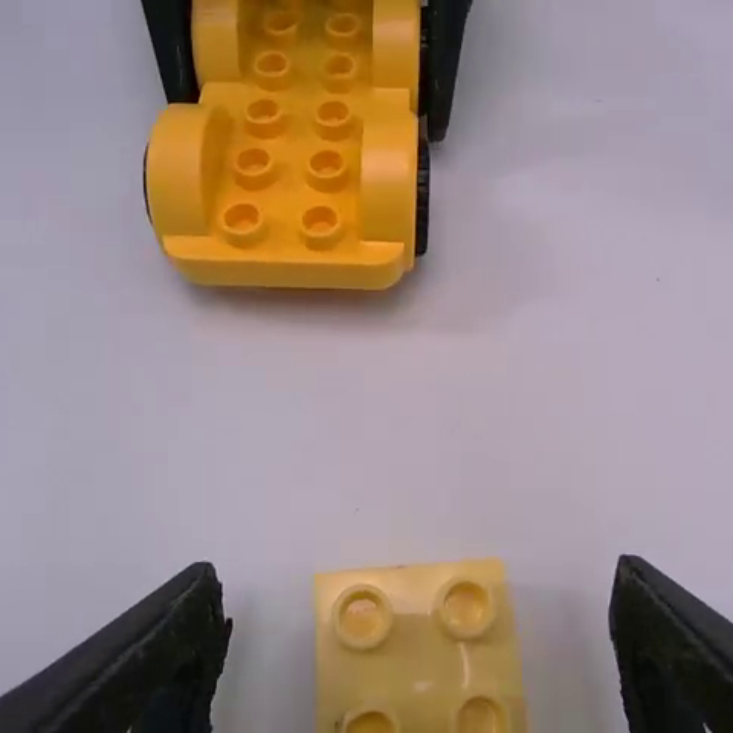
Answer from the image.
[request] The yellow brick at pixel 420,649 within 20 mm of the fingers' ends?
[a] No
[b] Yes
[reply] [b] Yes
